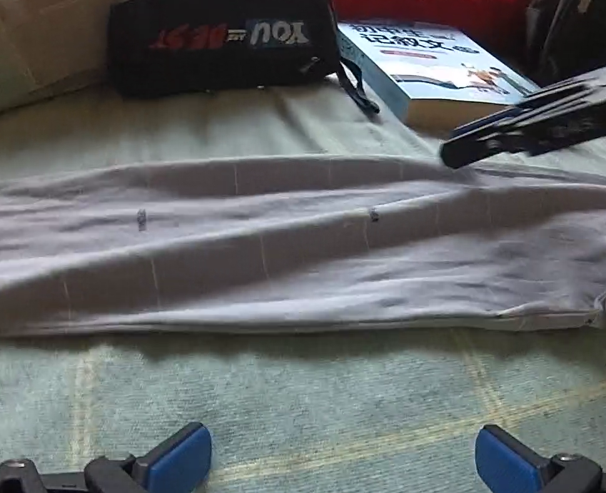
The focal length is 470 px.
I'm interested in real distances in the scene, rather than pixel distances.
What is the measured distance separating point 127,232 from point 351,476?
162 millimetres

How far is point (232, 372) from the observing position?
172 millimetres

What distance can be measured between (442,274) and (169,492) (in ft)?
0.54

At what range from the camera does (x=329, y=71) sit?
41.5 centimetres

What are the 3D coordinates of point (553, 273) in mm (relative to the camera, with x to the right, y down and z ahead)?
(143, 11, 241)

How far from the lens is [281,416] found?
0.521 ft

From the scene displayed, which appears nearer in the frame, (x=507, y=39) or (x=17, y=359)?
(x=17, y=359)

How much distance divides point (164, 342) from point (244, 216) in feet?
0.29

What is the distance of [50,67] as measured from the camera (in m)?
0.34

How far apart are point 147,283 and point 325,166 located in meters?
0.14

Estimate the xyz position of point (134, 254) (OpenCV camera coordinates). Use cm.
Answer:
(-7.6, 0.2, 20.1)

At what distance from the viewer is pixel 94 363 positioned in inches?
6.57

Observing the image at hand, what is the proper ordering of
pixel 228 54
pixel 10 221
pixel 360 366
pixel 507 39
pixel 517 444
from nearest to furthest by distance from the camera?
pixel 517 444 → pixel 360 366 → pixel 10 221 → pixel 228 54 → pixel 507 39

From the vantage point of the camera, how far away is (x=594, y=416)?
0.17 m

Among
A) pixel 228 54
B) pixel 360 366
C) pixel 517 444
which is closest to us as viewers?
pixel 517 444

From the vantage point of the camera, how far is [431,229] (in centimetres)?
25.3

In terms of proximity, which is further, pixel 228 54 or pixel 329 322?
pixel 228 54

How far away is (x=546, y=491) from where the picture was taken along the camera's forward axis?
0.07m

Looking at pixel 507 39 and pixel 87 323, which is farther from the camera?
pixel 507 39

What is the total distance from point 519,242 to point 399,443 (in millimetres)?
162

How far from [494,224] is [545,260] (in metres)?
0.04

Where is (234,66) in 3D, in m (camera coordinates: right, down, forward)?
(-0.061, -0.157, 0.382)

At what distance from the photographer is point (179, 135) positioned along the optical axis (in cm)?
31.8
